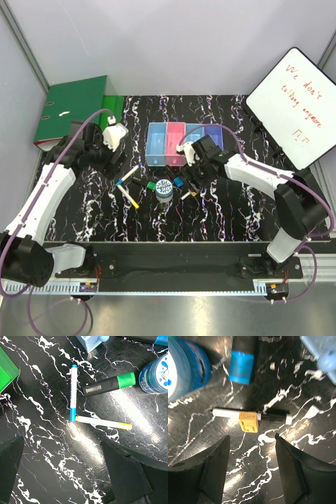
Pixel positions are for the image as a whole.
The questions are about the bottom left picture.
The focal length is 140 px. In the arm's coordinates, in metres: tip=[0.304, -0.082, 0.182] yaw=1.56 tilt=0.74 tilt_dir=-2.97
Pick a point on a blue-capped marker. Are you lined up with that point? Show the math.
Blue-capped marker: at (73, 393)
Spot straight below the gripper: (75, 419)
Error right in the image ≈ -0.006 m
Error up in the image ≈ 0.058 m
Image right, in the arm's axes = (cos(yaw), sin(yaw)) = (cos(1.56), sin(1.56)) = (0.011, 1.000)
Image up, in the arm's axes = (-sin(yaw), cos(yaw)) = (-1.000, 0.011)
Move = error right × image right + error up × image up = -0.006 × (0.011, 1.000) + 0.058 × (-1.000, 0.011) = (-0.058, -0.005) m
Target = tip + move = (0.304, -0.082) + (-0.058, -0.005) = (0.246, -0.087) m
Distance to move = √((-0.058)² + (-0.005)²) = 0.058 m
Lined up (within 0.02 m)? 0.058 ≥ 0.02, so no
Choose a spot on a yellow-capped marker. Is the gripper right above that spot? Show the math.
Yellow-capped marker: at (102, 421)
Spot straight below the gripper: (75, 419)
Error right in the image ≈ 0.060 m
Error up in the image ≈ -0.003 m
Image right, in the arm's axes = (cos(yaw), sin(yaw)) = (cos(1.56), sin(1.56)) = (0.011, 1.000)
Image up, in the arm's axes = (-sin(yaw), cos(yaw)) = (-1.000, 0.011)
Move = error right × image right + error up × image up = 0.060 × (0.011, 1.000) + (-0.003) × (-1.000, 0.011) = (0.004, 0.060) m
Target = tip + move = (0.304, -0.082) + (0.004, 0.060) = (0.308, -0.022) m
Distance to move = √(0.004² + 0.060²) = 0.060 m
Lined up (within 0.02 m)? 0.060 ≥ 0.02, so no
